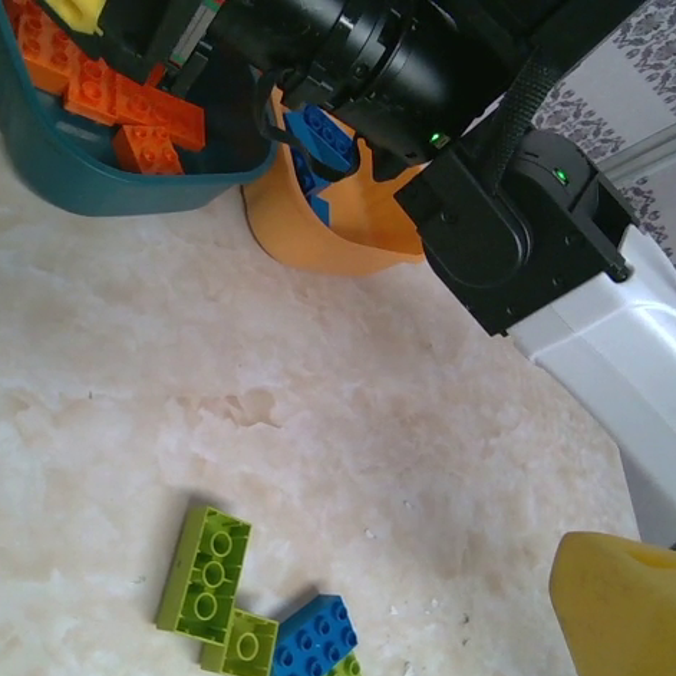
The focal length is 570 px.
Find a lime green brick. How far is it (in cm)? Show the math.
Location: (198, 596)
Opposite edges: (189, 636), (224, 514)
Apparent size = sqrt((224 - 189)^2 + (636 - 514)^2) = 127 px
True size: about 6.3 cm
Depth = focal length * true size / apparent size = 570 * 6.3 / 127 = 28.3 cm
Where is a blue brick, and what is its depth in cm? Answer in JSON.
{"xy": [316, 637], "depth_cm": 32.7}
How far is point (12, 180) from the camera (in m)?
0.315
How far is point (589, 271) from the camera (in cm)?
20.8
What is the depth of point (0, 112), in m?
0.304
